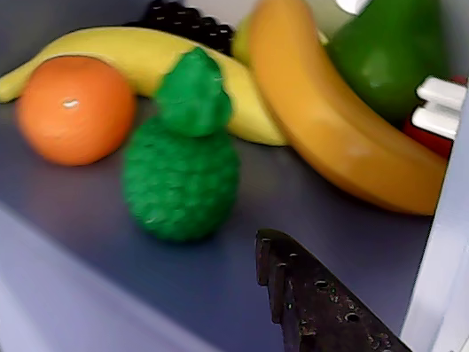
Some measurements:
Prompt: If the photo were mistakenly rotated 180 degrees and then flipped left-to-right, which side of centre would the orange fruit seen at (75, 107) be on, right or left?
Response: left

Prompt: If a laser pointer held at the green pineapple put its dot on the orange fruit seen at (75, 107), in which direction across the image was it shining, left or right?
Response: left

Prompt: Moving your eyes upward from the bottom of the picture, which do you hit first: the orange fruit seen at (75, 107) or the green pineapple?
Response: the green pineapple

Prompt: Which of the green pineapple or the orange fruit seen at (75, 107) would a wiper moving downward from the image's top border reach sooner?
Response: the orange fruit

